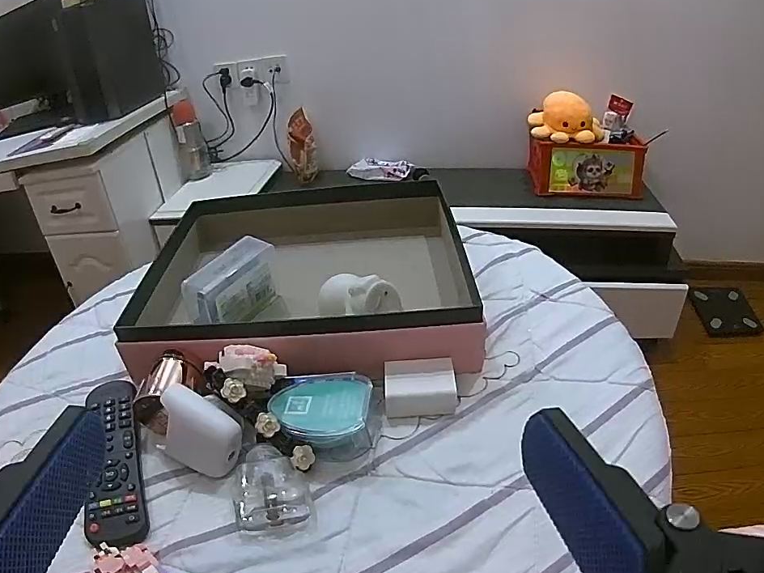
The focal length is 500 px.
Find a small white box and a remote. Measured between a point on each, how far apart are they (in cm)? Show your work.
Small white box: at (416, 387), depth ≈ 32.9 cm
Remote: at (115, 518), depth ≈ 27.4 cm
Offset in the image plane ≈ 21.2 cm
Depth offset = 32.9 - 27.4 = 5.5 cm
Distance = √(offset in the image plane² + depth offset²) = √(21.2² + 5.5²) = 21.9 cm
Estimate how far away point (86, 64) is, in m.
1.243
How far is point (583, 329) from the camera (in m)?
0.371
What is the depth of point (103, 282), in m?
1.402
